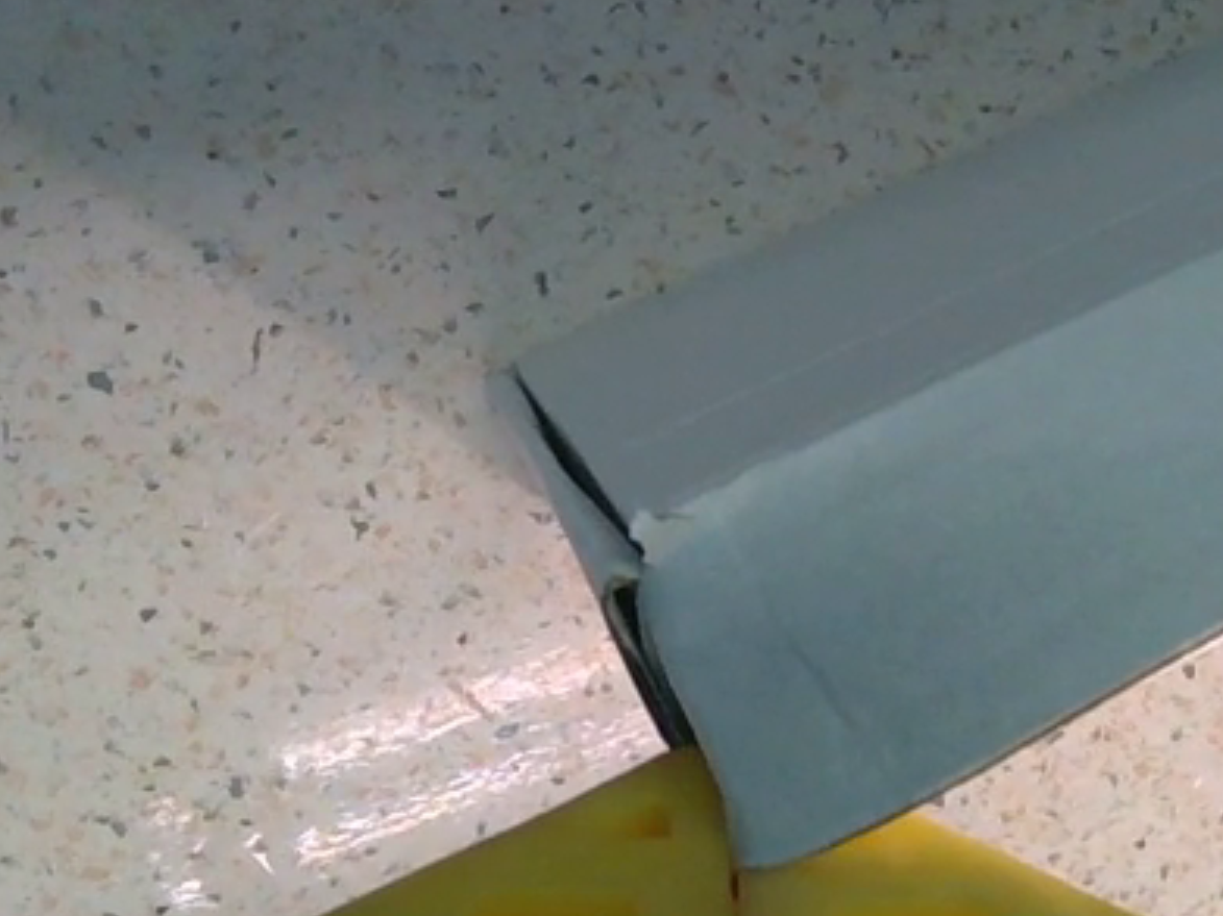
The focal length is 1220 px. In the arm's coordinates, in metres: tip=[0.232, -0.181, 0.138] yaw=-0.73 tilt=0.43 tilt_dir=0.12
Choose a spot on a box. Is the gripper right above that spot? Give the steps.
Box: at (902, 483)
Going straight down, the gripper lands at: (526, 472)
Gap right in the image ≈ 0.013 m
Gap up in the image ≈ 0.026 m
Image right, in the arm's axes = (cos(yaw), sin(yaw)) = (cos(-0.73), sin(-0.73)) = (0.745, -0.667)
Image up, in the arm's axes = (-sin(yaw), cos(yaw)) = (0.667, 0.745)
Move = gap right × image right + gap up × image up = 0.013 × (0.745, -0.667) + 0.026 × (0.667, 0.745) = (0.027, 0.011) m
Goal = tip + move = (0.232, -0.181) + (0.027, 0.011) = (0.259, -0.170) m
Length of the move = √(0.027² + 0.011²) = 0.029 m
Lined up (within 0.02 m)? 0.029 ≥ 0.02, so no
